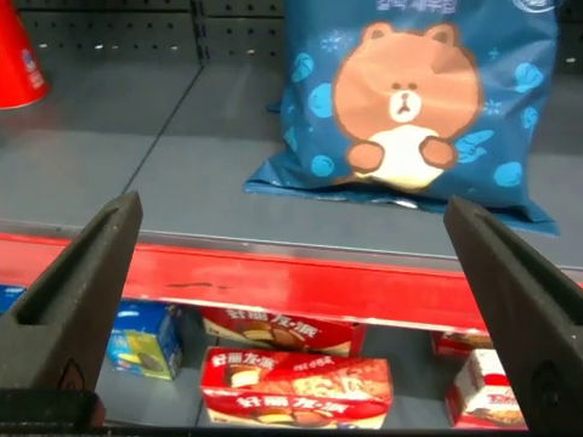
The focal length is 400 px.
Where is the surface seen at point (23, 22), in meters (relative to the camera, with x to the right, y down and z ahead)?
(-0.319, -0.234, 0.456)

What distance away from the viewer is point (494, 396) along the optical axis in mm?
512

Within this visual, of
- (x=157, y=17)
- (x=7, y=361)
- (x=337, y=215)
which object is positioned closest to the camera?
(x=7, y=361)

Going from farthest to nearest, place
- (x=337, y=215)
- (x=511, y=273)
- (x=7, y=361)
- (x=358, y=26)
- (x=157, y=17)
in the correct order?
(x=157, y=17), (x=337, y=215), (x=358, y=26), (x=511, y=273), (x=7, y=361)

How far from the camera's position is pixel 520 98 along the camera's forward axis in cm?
24.2

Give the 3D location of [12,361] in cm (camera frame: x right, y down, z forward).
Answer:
(-4.7, 2.4, 6.5)

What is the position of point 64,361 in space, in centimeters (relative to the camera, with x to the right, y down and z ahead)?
(-4.3, 2.7, 7.3)

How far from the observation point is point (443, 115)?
24.2 cm

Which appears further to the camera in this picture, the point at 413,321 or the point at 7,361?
the point at 413,321

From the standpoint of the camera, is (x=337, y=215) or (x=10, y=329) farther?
(x=337, y=215)

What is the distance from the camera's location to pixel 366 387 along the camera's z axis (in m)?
0.509

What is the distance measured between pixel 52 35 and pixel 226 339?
19.56 inches

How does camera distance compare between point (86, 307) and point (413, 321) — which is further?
point (413, 321)

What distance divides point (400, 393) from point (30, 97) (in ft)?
2.008

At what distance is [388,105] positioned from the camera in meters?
0.242

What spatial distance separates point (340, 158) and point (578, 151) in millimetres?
226

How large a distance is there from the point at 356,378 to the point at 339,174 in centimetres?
34.9

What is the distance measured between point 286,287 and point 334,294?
3.2 cm

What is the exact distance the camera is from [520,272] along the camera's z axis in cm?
9.4

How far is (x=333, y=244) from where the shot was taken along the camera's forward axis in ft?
0.859

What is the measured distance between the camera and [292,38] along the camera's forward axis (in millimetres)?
259

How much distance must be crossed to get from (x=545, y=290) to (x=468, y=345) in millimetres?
603

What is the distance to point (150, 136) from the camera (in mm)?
354
